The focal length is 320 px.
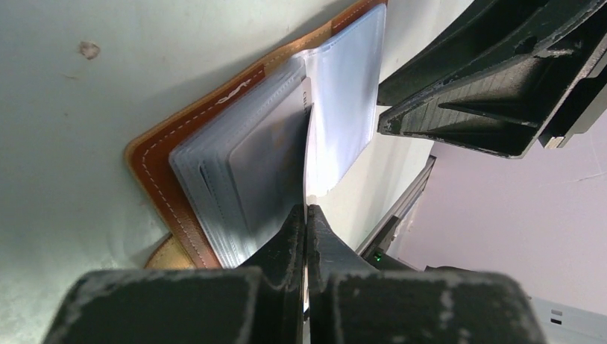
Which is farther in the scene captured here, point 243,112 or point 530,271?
point 530,271

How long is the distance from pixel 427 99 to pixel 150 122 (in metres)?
0.135

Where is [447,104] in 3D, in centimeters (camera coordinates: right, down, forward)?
(7.7, -3.6, 16.9)

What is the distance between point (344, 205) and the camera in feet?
0.898

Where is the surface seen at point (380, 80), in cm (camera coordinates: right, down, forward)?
(5.5, -6.6, 22.8)

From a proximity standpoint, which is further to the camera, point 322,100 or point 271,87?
point 322,100

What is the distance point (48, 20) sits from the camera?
0.213 feet

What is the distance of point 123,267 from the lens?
0.344ft

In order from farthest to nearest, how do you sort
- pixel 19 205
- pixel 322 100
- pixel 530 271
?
pixel 530 271
pixel 322 100
pixel 19 205

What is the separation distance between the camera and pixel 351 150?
202 millimetres

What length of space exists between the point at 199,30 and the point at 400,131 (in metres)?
0.127

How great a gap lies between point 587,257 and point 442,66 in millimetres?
583

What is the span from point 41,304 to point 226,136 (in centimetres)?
6.8

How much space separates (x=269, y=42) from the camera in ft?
0.393

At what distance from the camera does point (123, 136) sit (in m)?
0.087

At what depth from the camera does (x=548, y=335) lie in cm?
29.3

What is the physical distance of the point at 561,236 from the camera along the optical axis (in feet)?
1.819

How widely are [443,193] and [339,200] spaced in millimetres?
477

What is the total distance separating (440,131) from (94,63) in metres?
0.169

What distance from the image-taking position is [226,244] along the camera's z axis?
0.404 ft

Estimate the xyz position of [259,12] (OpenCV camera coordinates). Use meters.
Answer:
(-0.015, -0.055, 0.110)

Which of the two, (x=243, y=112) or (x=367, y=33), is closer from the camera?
(x=243, y=112)

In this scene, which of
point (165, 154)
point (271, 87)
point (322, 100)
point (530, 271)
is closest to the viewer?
point (165, 154)
